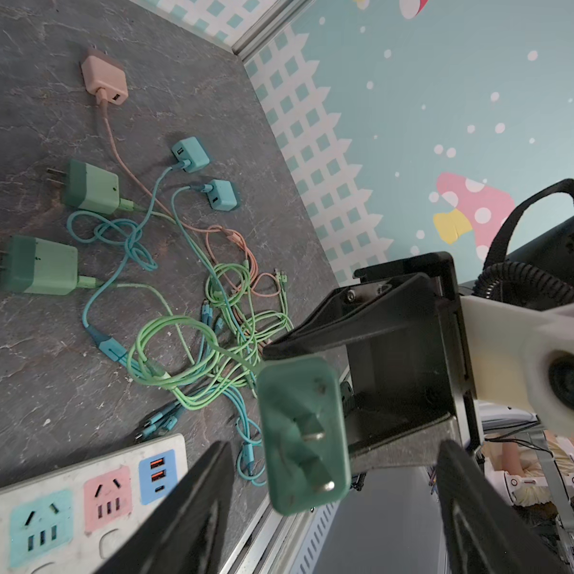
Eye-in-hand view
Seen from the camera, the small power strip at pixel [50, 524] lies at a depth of 9 in.
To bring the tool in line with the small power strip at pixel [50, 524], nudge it left.
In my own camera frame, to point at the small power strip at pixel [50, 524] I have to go down.
